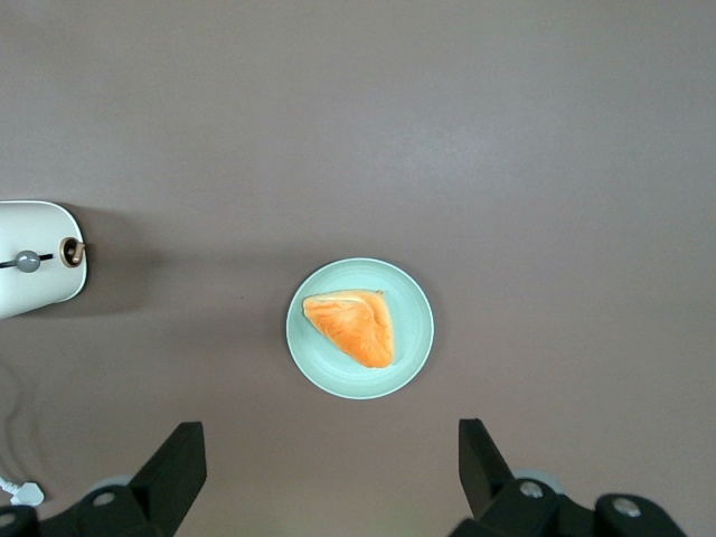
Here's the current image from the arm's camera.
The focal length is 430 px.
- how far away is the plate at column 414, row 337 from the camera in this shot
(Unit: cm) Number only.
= 59.8
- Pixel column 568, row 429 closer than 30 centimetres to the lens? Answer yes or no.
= no
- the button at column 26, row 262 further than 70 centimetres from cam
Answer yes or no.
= no
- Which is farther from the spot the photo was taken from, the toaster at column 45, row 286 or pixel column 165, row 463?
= toaster at column 45, row 286
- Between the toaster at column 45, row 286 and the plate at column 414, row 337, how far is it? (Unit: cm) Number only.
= 46.4
